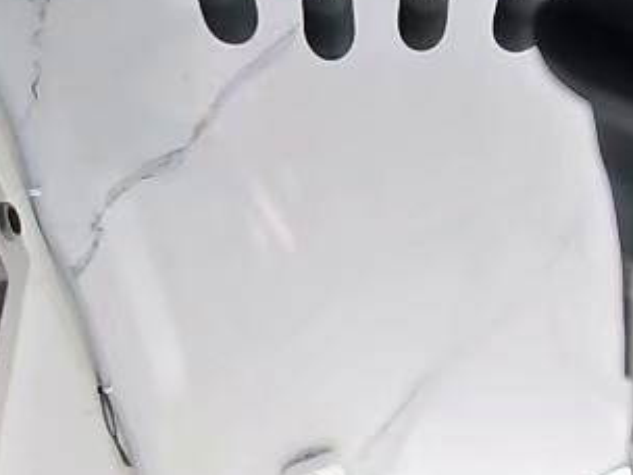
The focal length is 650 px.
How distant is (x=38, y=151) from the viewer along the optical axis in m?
0.587

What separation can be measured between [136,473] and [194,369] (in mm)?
133

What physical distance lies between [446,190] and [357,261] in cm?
12.9

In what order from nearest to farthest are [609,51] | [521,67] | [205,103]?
[609,51] → [205,103] → [521,67]

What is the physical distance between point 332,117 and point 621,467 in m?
0.835

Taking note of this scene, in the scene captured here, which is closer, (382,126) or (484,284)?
(382,126)

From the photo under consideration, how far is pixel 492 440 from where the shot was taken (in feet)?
3.101

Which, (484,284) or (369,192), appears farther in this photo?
(484,284)

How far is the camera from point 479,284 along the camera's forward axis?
2.647 feet

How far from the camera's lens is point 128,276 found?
0.662 m

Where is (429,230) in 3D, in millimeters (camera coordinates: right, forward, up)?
(130, 747, 9)

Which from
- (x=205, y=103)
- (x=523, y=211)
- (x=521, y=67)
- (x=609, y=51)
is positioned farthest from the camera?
(x=523, y=211)

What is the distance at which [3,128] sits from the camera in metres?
0.564

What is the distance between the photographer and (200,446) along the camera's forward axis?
78.0cm

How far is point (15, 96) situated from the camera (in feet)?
1.844

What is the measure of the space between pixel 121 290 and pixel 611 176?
0.639 metres

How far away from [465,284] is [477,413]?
0.219 m

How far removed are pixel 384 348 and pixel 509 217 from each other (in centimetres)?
22.0

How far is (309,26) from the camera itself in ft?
0.584

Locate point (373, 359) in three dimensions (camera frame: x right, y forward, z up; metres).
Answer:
(0.070, 0.806, -0.145)

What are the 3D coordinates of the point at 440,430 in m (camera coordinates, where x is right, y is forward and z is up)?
(0.168, 0.898, -0.258)

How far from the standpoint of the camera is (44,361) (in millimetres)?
523
